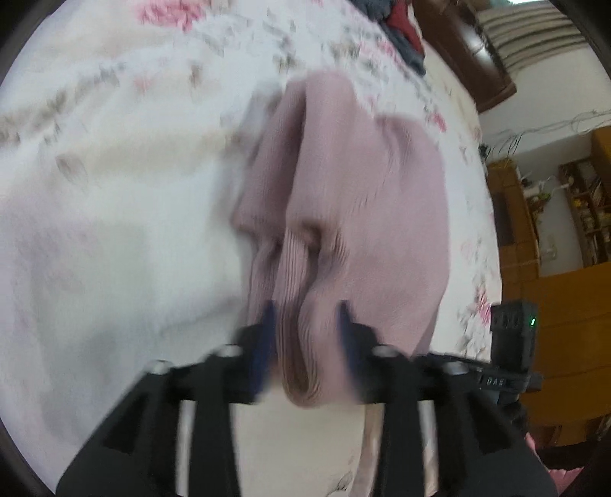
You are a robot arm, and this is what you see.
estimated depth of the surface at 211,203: 5.3 in
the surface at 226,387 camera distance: 2.5 in
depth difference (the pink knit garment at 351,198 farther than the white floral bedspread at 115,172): 2.5 in
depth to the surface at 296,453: 5.1 in
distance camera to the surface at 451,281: 14.3 in
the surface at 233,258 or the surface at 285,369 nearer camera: the surface at 285,369
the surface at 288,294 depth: 5.1 in
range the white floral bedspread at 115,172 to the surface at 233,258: 3.6 in
